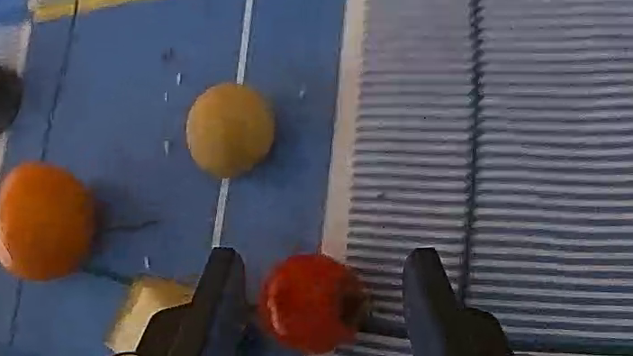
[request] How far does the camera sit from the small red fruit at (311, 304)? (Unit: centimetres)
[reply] About 12.2 cm.
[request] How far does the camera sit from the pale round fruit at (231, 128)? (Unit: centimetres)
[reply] About 15.0 cm.
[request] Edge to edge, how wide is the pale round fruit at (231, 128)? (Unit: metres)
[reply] About 0.026 m.
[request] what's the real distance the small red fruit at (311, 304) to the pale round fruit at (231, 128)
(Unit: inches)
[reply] About 2.1 in.
